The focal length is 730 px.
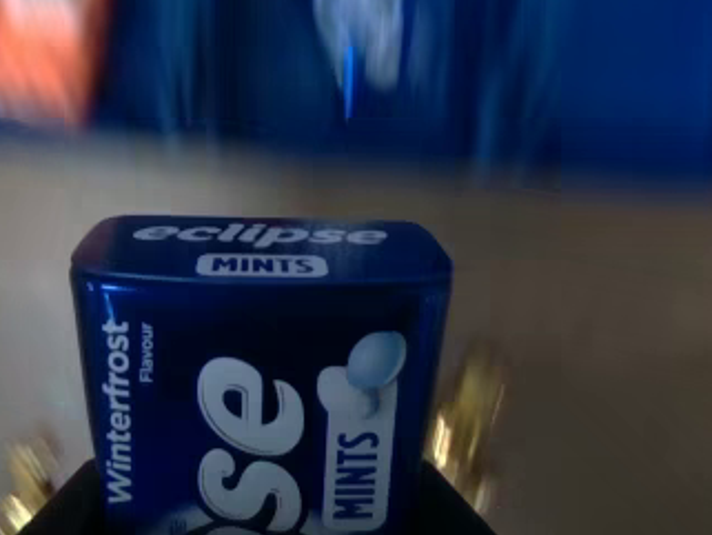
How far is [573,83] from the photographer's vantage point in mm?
260

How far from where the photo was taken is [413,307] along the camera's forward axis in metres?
0.066

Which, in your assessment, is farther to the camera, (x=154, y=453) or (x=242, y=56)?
(x=242, y=56)

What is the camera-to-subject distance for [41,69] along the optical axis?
228 millimetres

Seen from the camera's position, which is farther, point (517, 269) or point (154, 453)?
point (517, 269)

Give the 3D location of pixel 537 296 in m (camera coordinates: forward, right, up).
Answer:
(0.279, 0.066, -0.010)

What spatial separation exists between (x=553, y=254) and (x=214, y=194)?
0.418ft

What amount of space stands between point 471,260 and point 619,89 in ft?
0.256

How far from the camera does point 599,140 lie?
0.862 feet

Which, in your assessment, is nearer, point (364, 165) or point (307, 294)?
point (307, 294)

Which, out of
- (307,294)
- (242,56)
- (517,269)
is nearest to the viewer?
(307,294)

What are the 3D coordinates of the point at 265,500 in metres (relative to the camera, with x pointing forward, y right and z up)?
(0.068, -0.009, -0.022)

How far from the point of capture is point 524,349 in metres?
0.280

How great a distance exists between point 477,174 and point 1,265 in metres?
0.180

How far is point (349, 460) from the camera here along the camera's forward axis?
68mm

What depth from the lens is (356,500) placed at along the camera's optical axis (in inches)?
2.71

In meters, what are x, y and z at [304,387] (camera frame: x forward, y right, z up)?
(0.066, -0.005, -0.011)

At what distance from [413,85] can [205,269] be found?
0.199 m

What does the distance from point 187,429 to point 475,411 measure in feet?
0.737

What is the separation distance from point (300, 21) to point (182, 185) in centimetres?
7.2

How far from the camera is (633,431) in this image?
0.287 m

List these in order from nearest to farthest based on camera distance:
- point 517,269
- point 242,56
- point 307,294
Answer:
point 307,294
point 242,56
point 517,269

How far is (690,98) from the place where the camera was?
0.865ft
